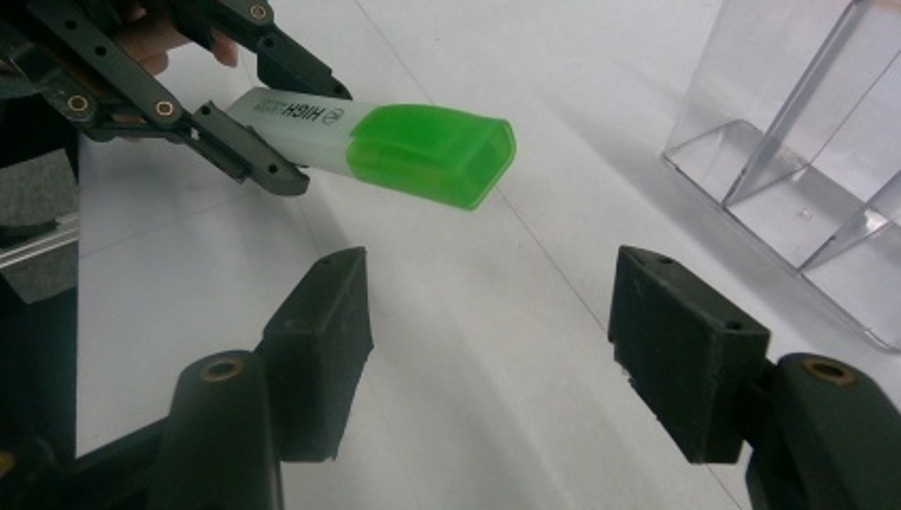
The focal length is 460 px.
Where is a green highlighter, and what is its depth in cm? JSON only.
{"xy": [426, 151], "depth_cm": 11.5}
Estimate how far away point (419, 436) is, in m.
0.166
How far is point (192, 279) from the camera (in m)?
0.214
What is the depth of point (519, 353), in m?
0.181
